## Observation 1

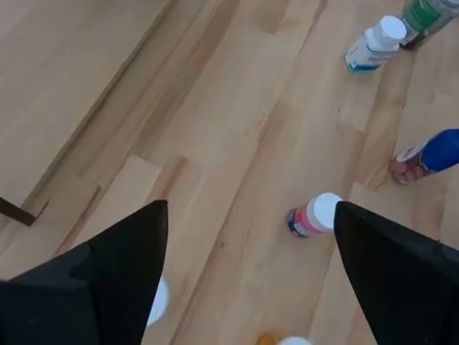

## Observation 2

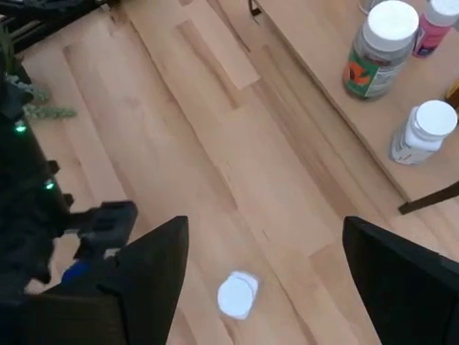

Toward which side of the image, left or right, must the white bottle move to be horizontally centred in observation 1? left
